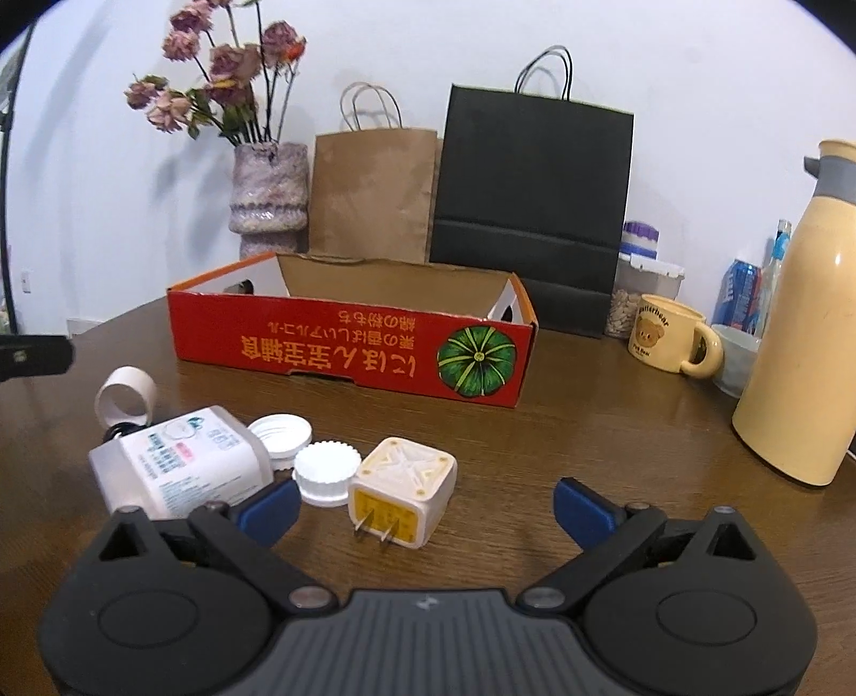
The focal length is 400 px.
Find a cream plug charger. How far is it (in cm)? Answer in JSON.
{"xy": [402, 490], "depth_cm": 17.3}
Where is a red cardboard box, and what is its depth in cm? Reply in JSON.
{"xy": [348, 348], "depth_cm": 30.8}
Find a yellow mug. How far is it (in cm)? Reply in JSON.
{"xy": [669, 340], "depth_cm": 42.1}
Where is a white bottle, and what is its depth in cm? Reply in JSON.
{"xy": [182, 471], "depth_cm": 14.5}
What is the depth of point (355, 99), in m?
0.536
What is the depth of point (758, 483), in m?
0.236
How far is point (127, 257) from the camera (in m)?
0.748
